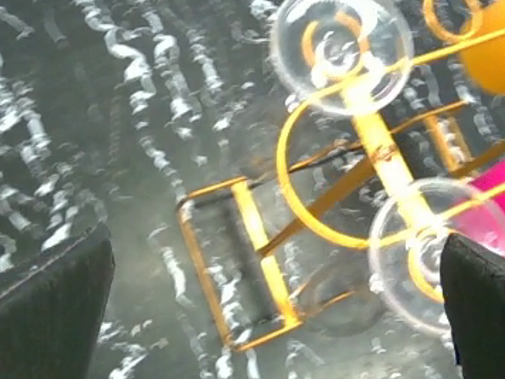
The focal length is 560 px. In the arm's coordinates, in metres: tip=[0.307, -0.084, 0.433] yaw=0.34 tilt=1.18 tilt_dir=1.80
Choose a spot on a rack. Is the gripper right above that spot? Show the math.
Rack: pixel (268, 260)
Spot straight below the gripper: (167, 313)
Error right in the image ~ 0.088 m
Error up in the image ~ 0.050 m
Image right, in the arm's axes = (cos(yaw), sin(yaw)) = (cos(0.34), sin(0.34)) = (0.943, 0.333)
Image up, in the arm's axes = (-sin(yaw), cos(yaw)) = (-0.333, 0.943)
Move = error right * image right + error up * image up = 0.088 * (0.943, 0.333) + 0.050 * (-0.333, 0.943) = (0.066, 0.076) m
New position = tip + move = (0.307, -0.084) + (0.066, 0.076) = (0.373, -0.008) m
Distance to move = sqrt(0.066**2 + 0.076**2) = 0.101 m
Lined up (within 0.02 m)? 0.101 >= 0.02, so no
